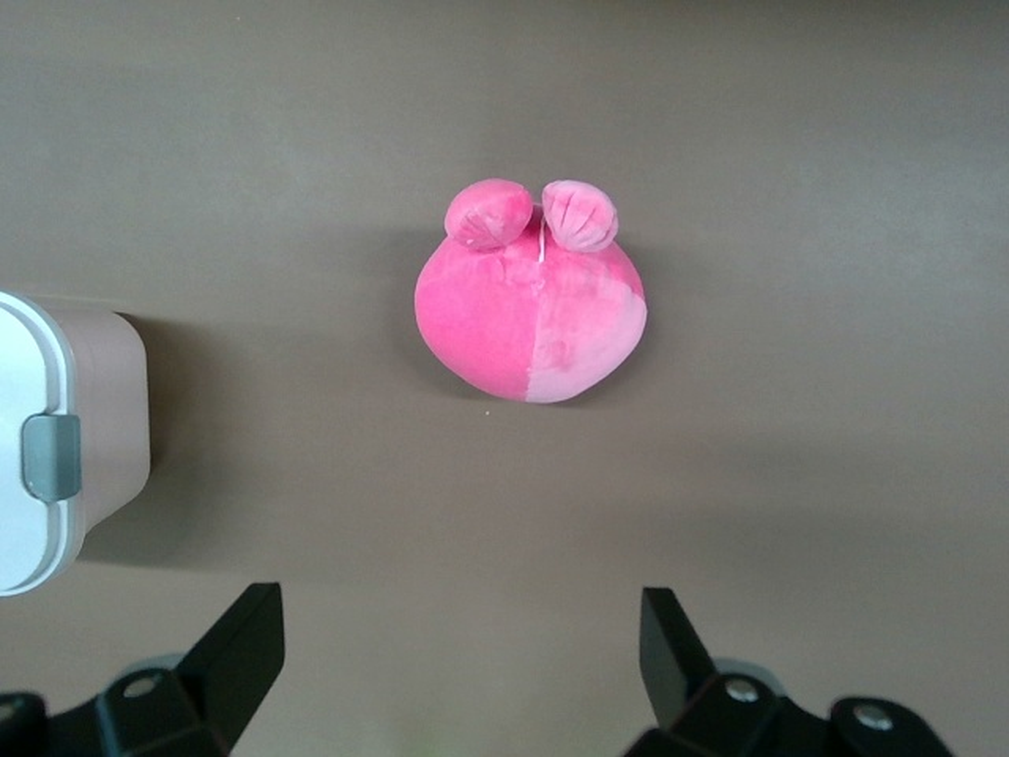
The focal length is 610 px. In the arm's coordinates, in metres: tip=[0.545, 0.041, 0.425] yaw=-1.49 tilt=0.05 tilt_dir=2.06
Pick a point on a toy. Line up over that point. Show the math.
Toy: at (533, 306)
Going straight down, the gripper lands at: (511, 398)
Error right in the image: about 0.018 m
Error up in the image: about 0.074 m
Image right, in the arm's axes = (cos(yaw), sin(yaw)) = (cos(-1.49), sin(-1.49)) = (0.081, -0.997)
Image up, in the arm's axes = (-sin(yaw), cos(yaw)) = (0.997, 0.081)
Move = error right * image right + error up * image up = 0.018 * (0.081, -0.997) + 0.074 * (0.997, 0.081) = (0.075, -0.012) m
Target = tip + move = (0.545, 0.041) + (0.075, -0.012) = (0.620, 0.029) m
Length of the move = sqrt(0.075^2 + (-0.012)^2) = 0.076 m
Lined up before the move (within 0.02 m)? 0.076 >= 0.02, so no
